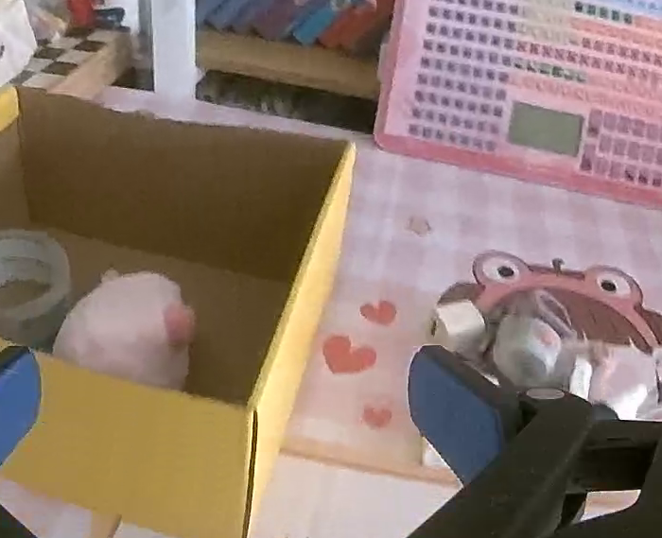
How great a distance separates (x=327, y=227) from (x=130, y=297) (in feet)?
0.363

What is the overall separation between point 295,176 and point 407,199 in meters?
0.172

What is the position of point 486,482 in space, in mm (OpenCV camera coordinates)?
(18, 24, 75)

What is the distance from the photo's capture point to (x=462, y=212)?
0.589 metres

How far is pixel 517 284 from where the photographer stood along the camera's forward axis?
52.3 cm

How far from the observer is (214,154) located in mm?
443

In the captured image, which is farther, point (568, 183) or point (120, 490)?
point (568, 183)

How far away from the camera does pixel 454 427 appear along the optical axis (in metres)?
0.117

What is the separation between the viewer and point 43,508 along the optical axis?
0.332m

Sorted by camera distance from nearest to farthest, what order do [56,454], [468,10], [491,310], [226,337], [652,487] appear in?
1. [652,487]
2. [56,454]
3. [226,337]
4. [491,310]
5. [468,10]

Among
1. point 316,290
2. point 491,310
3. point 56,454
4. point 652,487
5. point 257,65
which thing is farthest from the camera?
point 257,65

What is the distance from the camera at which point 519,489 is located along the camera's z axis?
74 millimetres

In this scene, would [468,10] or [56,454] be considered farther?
[468,10]

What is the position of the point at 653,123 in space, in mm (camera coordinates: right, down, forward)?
(310, -127, 609)

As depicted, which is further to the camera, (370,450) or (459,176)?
(459,176)

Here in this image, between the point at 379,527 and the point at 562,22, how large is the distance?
472 millimetres

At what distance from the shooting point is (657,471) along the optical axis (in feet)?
0.241

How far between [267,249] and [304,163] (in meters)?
0.073

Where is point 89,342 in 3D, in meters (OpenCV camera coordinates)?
(-0.120, 0.039, 0.338)

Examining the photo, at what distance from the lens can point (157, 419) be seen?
0.274 metres

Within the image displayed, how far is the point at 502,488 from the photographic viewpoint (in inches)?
2.93

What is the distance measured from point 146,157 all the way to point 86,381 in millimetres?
222

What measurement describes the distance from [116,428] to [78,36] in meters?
0.536
